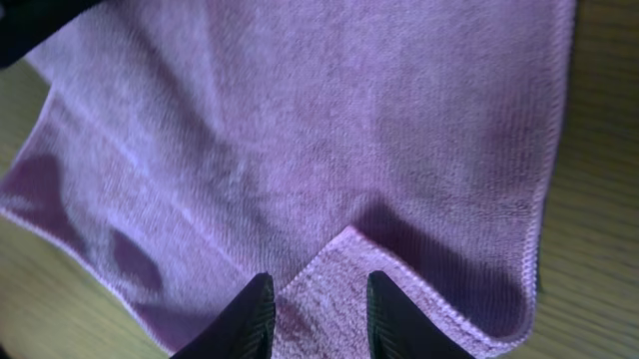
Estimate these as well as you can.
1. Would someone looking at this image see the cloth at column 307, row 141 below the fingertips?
no
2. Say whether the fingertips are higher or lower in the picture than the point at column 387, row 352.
higher
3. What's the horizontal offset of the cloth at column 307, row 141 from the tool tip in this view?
0.005 m left
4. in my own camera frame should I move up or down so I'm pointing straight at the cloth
up
